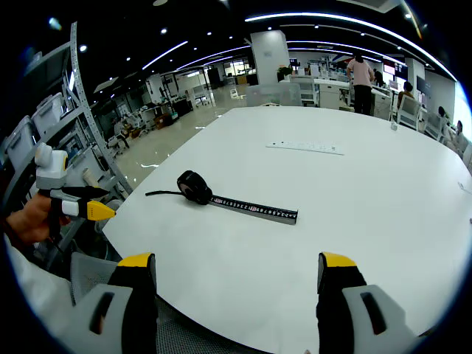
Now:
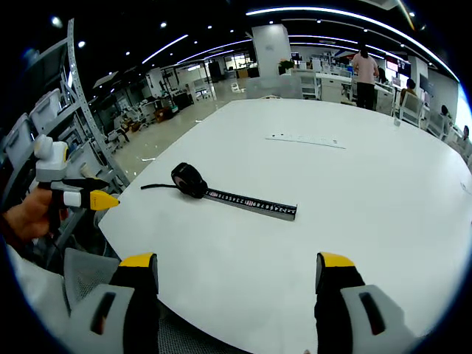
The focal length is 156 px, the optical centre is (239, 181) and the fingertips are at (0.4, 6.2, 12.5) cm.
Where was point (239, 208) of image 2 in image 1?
[242, 213]
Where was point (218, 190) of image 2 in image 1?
[223, 197]
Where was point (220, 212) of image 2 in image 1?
[224, 218]
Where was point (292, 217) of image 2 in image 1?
[293, 221]
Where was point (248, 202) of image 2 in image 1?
[251, 208]
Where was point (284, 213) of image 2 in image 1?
[285, 217]
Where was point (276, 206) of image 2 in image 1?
[279, 211]
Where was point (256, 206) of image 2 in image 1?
[259, 211]
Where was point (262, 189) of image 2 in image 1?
[265, 195]
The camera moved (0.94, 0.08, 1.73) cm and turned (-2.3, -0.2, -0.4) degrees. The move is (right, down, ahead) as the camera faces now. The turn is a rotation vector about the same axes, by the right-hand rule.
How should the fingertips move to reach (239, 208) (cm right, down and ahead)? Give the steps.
Same point in image 1: (242, 213)
Lens distortion: small
Without the rotation = (242, 213) rotated by (2.3, 0.2, 0.4) degrees = (242, 207)
Shift in x = 242 − 239 = 3 px, too small to triangulate
Estimated depth ≈ 34.4 cm
Right of the camera = (x − centre x) × depth ÷ focal length = (239 − 239) × 34.4 ÷ 156 = 0.0 cm
Down from the camera = (y − centre y) × depth ÷ focal length = (208 − 181) × 34.4 ÷ 156 = 6.0 cm
Offset = (right, down, depth) − fingertips = (0.0, 6.0, 34.4) − (0.4, 6.2, 12.5) = (-0.4, -0.2, 21.9) cm
Between the fingers? no
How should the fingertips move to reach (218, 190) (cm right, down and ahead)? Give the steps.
Same point in image 1: (223, 197)
Lens distortion: small
Without the rotation = (223, 197) rotated by (2.3, 0.2, 0.4) degrees = (224, 191)
Shift in x = 224 − 218 = 6 px, too small to triangulate
Estimated depth ≈ 38.0 cm
Right of the camera = (x − centre x) × depth ÷ focal length = (218 − 239) × 38.0 ÷ 156 = -5.1 cm
Down from the camera = (y − centre y) × depth ÷ focal length = (190 − 181) × 38.0 ÷ 156 = 2.2 cm
Offset = (right, down, depth) − fingertips = (-5.1, 2.2, 38.0) − (0.4, 6.2, 12.5) = (-5.5, -4.0, 25.5) cm
Between the fingers? no
